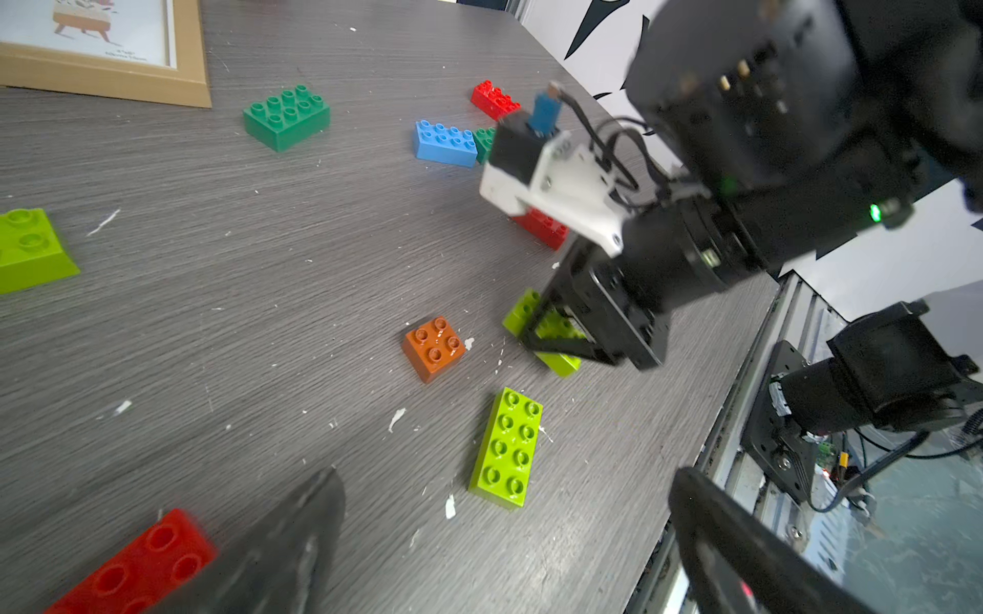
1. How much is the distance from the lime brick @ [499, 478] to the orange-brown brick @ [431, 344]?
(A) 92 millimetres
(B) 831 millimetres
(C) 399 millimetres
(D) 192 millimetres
(A) 92 millimetres
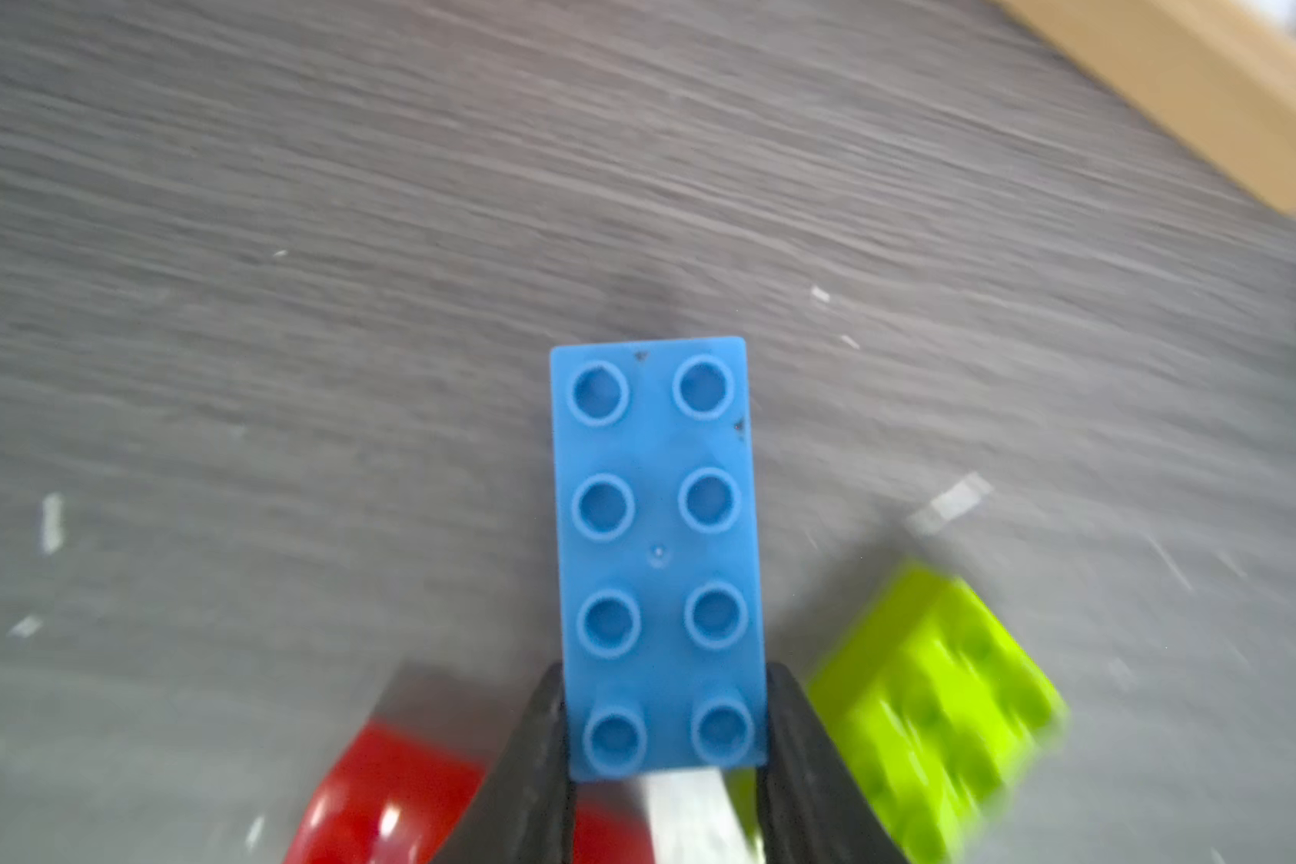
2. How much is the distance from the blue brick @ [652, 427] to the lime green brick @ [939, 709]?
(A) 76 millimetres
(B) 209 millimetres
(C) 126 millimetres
(A) 76 millimetres
